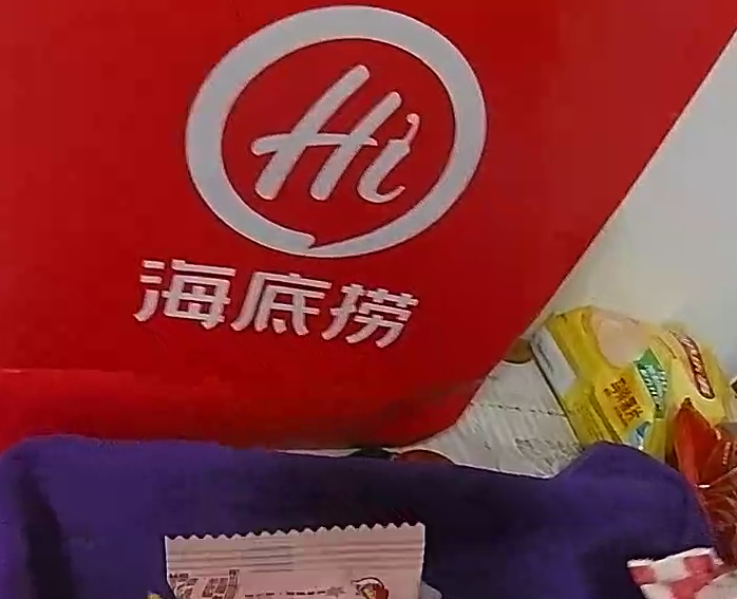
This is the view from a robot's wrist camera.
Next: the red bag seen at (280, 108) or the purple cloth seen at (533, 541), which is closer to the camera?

The red bag is in front.

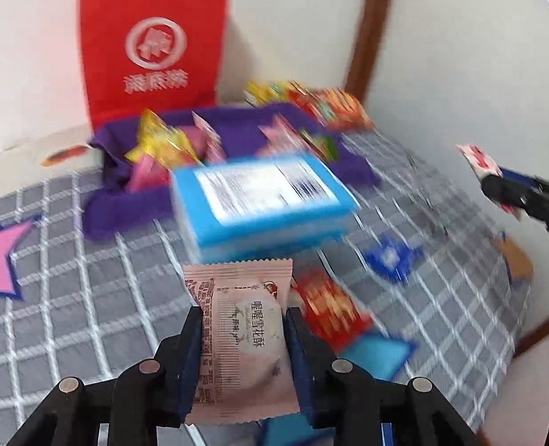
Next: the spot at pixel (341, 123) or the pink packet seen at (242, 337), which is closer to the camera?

The pink packet seen at (242, 337) is in front.

